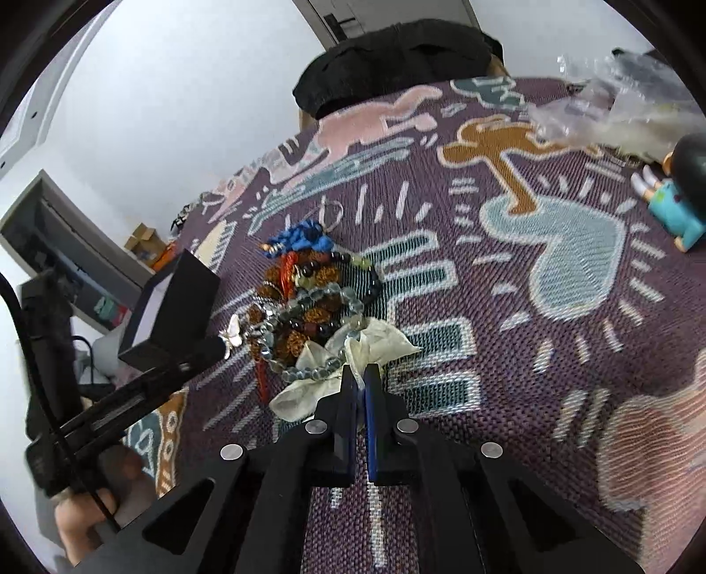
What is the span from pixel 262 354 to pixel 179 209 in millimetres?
2303

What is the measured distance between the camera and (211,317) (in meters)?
0.261

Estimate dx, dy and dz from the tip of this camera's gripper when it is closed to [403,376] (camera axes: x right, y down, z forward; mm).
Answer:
(24, 3, 12)

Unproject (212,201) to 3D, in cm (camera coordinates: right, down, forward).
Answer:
(-29.9, -21.2, 47.5)

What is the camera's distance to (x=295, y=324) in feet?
0.551

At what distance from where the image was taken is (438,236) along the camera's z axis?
184mm

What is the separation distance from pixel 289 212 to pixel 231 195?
237 millimetres

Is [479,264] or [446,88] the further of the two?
[446,88]

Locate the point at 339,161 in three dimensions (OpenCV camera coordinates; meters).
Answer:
(-0.023, -0.189, 0.326)

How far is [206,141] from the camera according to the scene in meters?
1.380

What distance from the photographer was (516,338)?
0.123 meters

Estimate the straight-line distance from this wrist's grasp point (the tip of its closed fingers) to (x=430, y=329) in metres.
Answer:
0.050

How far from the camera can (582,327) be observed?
0.350 ft

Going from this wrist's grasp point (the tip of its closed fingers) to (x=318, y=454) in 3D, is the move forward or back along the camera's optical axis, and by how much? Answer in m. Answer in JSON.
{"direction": "back", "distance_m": 0.057}

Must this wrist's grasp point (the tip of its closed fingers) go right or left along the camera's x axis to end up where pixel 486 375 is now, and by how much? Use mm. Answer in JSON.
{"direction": "right", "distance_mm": 63}

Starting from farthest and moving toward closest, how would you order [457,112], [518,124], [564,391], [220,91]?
[220,91]
[457,112]
[518,124]
[564,391]

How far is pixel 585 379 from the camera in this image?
0.093 metres

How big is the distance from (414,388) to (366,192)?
0.196m

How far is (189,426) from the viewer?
19.0 centimetres

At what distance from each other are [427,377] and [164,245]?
2.746 m

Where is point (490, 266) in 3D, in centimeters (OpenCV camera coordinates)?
(8.2, -2.3, 15.3)

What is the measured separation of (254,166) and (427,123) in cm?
31.8

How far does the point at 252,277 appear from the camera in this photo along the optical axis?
0.861 ft

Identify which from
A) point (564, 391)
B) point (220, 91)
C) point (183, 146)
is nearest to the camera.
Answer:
point (564, 391)

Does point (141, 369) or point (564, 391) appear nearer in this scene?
point (564, 391)

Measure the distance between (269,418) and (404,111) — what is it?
1.367 ft
